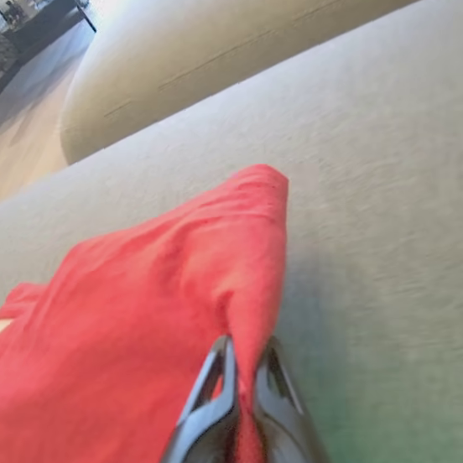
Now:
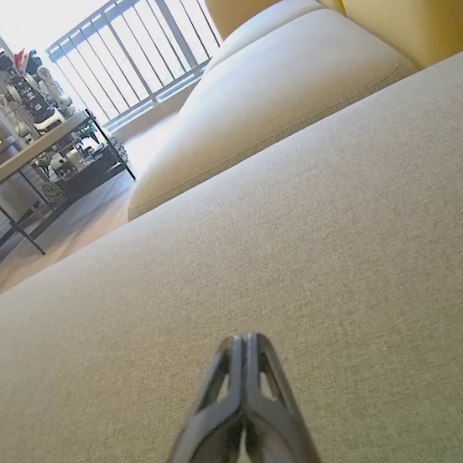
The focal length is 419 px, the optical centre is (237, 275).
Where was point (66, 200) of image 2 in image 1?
[18, 58]
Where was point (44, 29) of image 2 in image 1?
out of view
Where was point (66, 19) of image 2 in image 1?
out of view
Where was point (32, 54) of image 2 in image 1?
out of view
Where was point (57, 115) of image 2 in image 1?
out of view
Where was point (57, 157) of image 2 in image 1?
out of view
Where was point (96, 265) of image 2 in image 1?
out of view
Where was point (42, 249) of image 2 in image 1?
out of view
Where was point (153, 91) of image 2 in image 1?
out of view
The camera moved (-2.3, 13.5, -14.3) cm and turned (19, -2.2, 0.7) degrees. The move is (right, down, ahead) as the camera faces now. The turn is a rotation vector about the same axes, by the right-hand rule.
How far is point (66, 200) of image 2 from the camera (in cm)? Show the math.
Match in image 1: (18, 58)
Lens distortion: too large to triangulate
Estimated depth ≈ 271.4 cm
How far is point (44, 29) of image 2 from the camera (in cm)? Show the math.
Match in image 1: out of view, so can't triangulate
Estimated depth ≈ 336.3 cm
